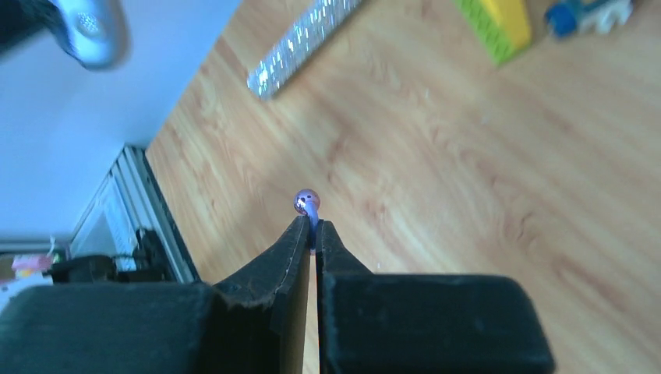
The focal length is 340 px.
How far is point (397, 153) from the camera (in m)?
0.351
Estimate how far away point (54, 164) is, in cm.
62.1
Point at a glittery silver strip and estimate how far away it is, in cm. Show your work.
Location: (324, 15)
Edge pixels: (289, 28), (313, 51)
Span in the image = sqrt((313 - 289)^2 + (51 - 28)^2) = 33 px
Real span ≈ 4.0 cm
Distance = focal length * real span / span in the image = 340 * 4.0 / 33 = 41.2 cm
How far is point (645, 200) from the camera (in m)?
0.241
